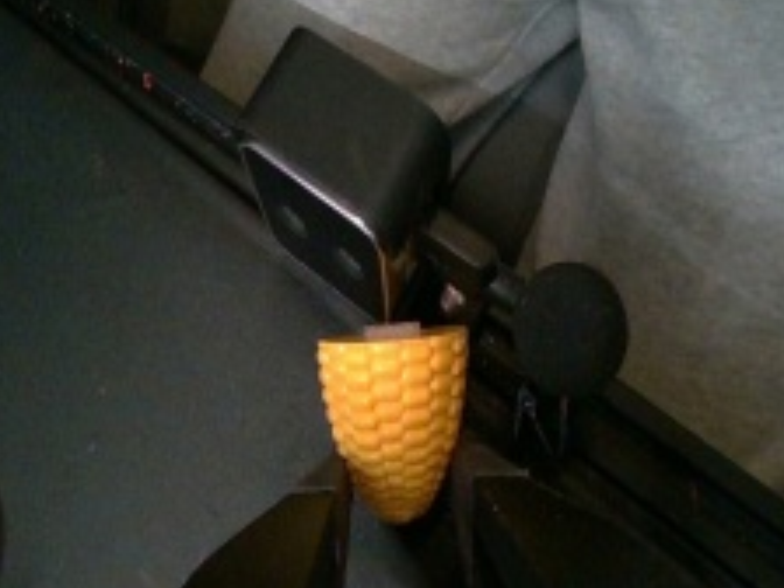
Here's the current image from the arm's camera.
Q1. Is the black box more than 30 millimeters in width?
A. Yes B. No
A1. A. Yes

Q2. What is the Euclidean distance between the black box seen at (358, 138) and the corn seen at (386, 418)?
A. 47 millimeters B. 69 millimeters
A2. A. 47 millimeters

Q3. Range to the black box?
A. 314 millimeters B. 195 millimeters C. 75 millimeters D. 121 millimeters
A3. D. 121 millimeters

